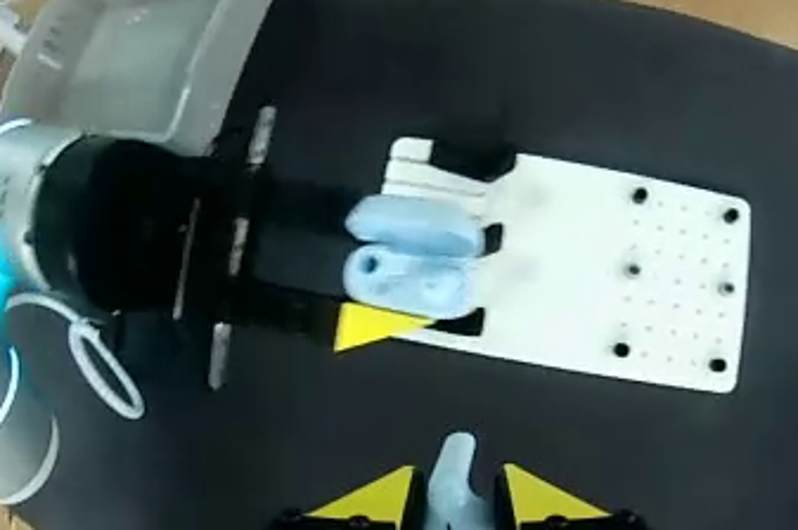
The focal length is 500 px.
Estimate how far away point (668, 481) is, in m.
0.347
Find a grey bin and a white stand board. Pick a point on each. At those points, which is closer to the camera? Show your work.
Grey bin: at (138, 46), depth ≈ 44.2 cm
White stand board: at (616, 273), depth ≈ 36.6 cm
Comparison: 36.6 < 44.2
Closer to the camera: white stand board
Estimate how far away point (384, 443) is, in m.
0.364
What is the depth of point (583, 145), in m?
0.389
